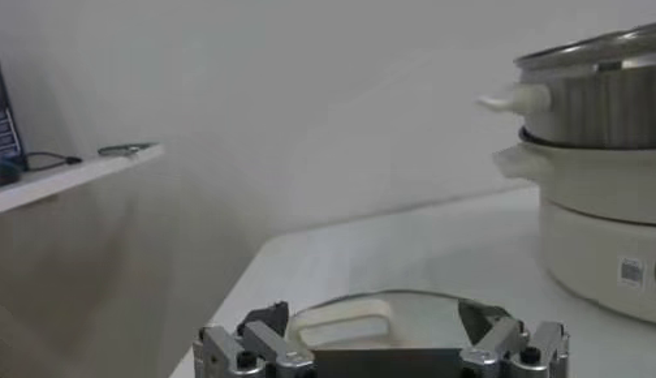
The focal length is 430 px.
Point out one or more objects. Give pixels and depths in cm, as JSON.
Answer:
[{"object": "bar handle", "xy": [355, 310], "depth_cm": 32.7}]

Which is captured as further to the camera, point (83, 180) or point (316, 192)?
point (316, 192)

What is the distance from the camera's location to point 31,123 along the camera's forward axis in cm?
82.9

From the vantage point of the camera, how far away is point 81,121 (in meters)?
0.813

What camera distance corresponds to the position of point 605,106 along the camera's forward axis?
294mm

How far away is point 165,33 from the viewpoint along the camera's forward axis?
0.748 metres

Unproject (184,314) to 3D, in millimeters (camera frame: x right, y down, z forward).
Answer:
(-294, 257, 881)

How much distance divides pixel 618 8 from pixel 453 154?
323 mm

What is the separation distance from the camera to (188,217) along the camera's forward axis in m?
0.826

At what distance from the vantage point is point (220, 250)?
832 millimetres

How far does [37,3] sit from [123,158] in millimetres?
411

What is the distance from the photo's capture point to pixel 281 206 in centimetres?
79.1

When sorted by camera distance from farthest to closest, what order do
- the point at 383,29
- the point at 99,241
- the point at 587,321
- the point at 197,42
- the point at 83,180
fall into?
the point at 99,241 → the point at 197,42 → the point at 383,29 → the point at 83,180 → the point at 587,321

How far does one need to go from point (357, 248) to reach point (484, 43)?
1.241ft

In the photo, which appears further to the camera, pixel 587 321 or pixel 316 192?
pixel 316 192

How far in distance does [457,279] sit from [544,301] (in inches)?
4.01

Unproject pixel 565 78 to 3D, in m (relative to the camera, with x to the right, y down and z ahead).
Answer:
(0.181, -0.084, 0.319)

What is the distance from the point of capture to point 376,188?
755 millimetres
